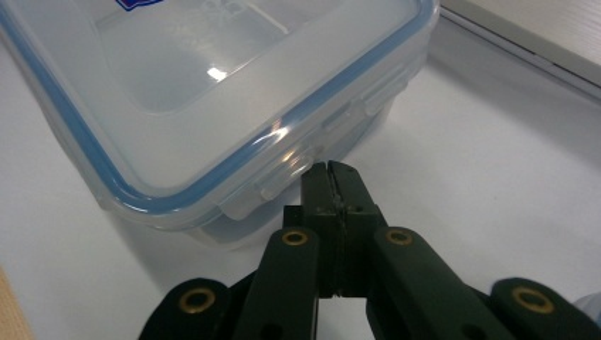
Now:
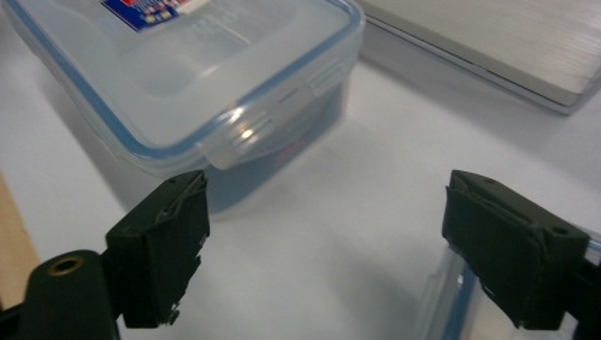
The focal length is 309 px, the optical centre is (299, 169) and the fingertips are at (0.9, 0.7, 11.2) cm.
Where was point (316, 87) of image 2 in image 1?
[371, 103]
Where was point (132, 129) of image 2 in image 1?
[119, 161]
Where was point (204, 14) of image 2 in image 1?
out of view
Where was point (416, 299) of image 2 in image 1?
out of view
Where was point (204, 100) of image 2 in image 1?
[222, 121]
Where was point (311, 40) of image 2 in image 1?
[365, 36]
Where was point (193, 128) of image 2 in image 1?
[205, 163]
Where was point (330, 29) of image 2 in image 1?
[393, 19]
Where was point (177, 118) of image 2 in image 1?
[182, 146]
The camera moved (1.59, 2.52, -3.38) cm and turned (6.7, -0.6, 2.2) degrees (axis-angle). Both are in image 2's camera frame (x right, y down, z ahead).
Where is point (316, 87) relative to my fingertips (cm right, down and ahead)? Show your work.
Same point in image 1: (371, 103)
Lens distortion: small
Without the rotation = (371, 103) rotated by (-6.7, 0.6, -2.2) degrees = (371, 137)
Parallax in x = 371 − 316 = 55 px
Pixels from centre = 371 − 299 = 72 px
Depth = (focal length × move right − pixels from centre × move ahead) / parallax = (309 × 1.59 − 72 × (-3.38)) / 55 = (491.31 − (-243.36)) / 55 = 734.67 / 55 = 13.4 cm
Right of the camera = (x − centre x) × depth / focal length = (316 − 299) × 13.4 / 309 = 0.7 cm
Down from the camera = (y − centre y) × depth / focal length = (87 − 169) × 13.4 / 309 = -3.6 cm
Offset = (right, down, depth) − fingertips = (0.7, -3.6, 13.4) − (0.9, 0.7, 11.2) = (-0.2, -4.3, 2.2) cm
Would the fingertips close on that exact spot? no
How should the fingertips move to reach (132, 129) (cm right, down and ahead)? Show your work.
Same point in image 1: (119, 161)
Lens distortion: small
Without the rotation = (119, 161) rotated by (-6.7, 0.6, -2.2) degrees = (123, 204)
Parallax in y = 204 − 129 = 75 px
Pixels from centre = 204 − 169 = 35 px
Depth = (focal length × move down − pixels from centre × move ahead) / parallax = (309 × 2.52 − 35 × (-3.38)) / 75 = (778.68 − (-118.3)) / 75 = 896.98 / 75 = 12.0 cm
Right of the camera = (x − centre x) × depth / focal length = (132 − 299) × 12.0 / 309 = -6.5 cm
Down from the camera = (y − centre y) × depth / focal length = (129 − 169) × 12.0 / 309 = -1.6 cm
Offset = (right, down, depth) − fingertips = (-6.5, -1.6, 12.0) − (0.9, 0.7, 11.2) = (-7.4, -2.3, 0.8) cm
Would the fingertips close on that exact spot? no
